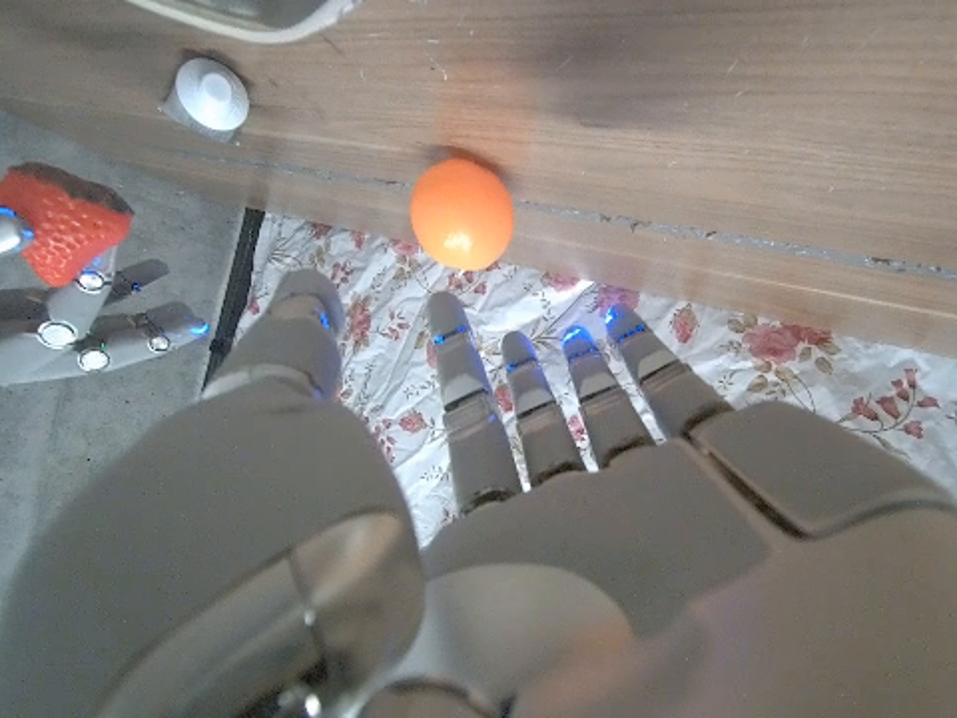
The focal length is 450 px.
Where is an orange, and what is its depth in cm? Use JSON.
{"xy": [461, 200], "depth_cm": 30.7}
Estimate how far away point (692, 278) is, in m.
0.47
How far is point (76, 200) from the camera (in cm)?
20.4
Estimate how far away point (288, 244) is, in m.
0.85
